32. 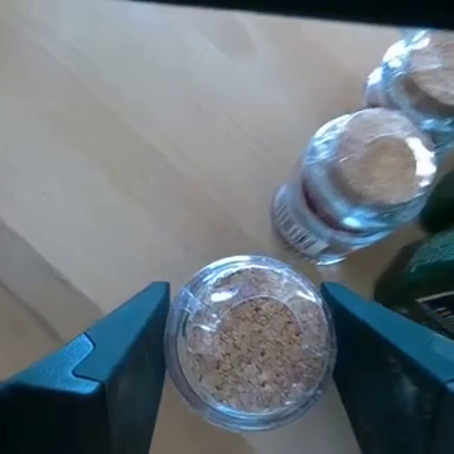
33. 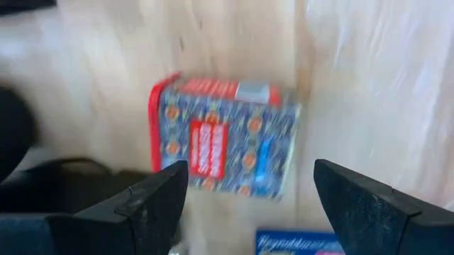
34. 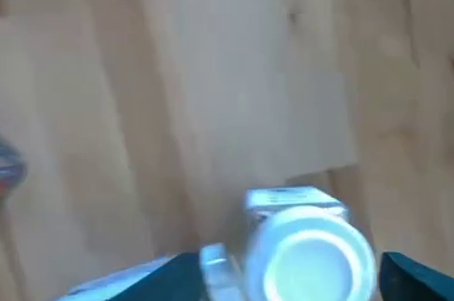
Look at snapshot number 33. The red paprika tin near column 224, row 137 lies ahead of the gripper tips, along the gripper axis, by 2.1 cm.
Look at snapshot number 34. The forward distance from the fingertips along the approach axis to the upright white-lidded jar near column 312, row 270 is 2.0 cm.
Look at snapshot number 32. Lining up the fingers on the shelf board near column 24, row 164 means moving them 8.7 cm left and 2.1 cm up.
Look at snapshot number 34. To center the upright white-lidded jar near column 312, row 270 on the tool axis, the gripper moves 0.9 cm right and 1.3 cm down.
